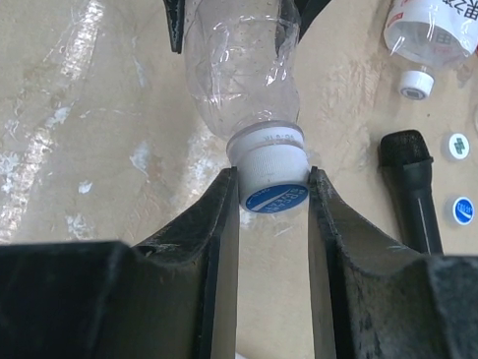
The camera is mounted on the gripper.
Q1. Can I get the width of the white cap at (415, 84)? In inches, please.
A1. Somewhere near 1.2 in.

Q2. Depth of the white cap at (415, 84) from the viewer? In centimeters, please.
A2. About 36.2 cm.

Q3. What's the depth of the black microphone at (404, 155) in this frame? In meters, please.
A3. Roughly 0.359 m from the viewpoint.

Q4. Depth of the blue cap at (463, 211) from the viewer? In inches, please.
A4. Its depth is about 16.0 in.

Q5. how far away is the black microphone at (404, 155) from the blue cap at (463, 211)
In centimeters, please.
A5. That's roughly 11.2 cm.

